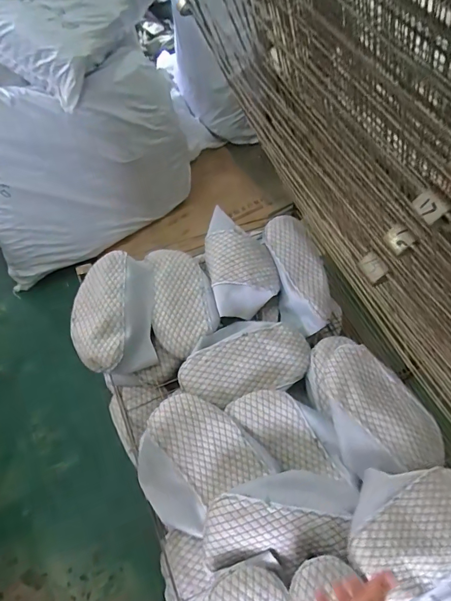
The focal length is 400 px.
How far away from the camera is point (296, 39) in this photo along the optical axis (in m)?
0.777

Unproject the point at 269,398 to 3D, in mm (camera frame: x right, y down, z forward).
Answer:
(94, 210, 859)

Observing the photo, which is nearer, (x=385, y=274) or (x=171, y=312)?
(x=385, y=274)

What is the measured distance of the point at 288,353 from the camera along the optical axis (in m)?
0.935

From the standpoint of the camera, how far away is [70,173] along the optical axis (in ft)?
5.011

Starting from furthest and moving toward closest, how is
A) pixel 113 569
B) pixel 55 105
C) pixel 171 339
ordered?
pixel 55 105 > pixel 113 569 > pixel 171 339

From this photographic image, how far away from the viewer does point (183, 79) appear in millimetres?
2133

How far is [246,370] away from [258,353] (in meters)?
0.048

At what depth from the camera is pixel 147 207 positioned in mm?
1773

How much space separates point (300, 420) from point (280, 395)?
67mm

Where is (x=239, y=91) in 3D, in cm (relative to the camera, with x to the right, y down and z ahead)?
(3.0, -43.6, 83.9)

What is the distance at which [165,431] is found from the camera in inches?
32.04

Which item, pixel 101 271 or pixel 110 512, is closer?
pixel 101 271

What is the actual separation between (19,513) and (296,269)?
1.141m

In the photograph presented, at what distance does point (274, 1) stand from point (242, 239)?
1.639ft

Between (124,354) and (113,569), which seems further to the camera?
(113,569)

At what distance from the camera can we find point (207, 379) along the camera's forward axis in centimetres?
88.2

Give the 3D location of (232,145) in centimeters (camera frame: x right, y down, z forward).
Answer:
(3.8, -80.1, 208.4)

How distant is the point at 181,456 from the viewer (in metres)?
0.821

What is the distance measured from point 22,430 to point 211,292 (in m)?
0.971

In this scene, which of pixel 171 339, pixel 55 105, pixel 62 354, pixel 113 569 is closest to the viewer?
pixel 171 339

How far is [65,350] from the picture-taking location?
5.233 feet

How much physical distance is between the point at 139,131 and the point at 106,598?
1.560 metres
